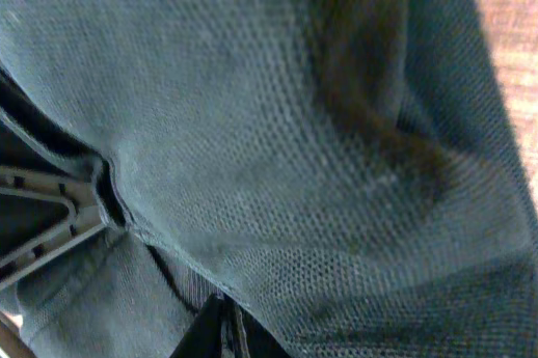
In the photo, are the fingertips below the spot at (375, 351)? No.
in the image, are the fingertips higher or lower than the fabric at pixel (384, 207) Lower.
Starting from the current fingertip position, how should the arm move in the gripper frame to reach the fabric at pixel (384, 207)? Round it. 3 centimetres to the right, 4 centimetres up, 2 centimetres back.
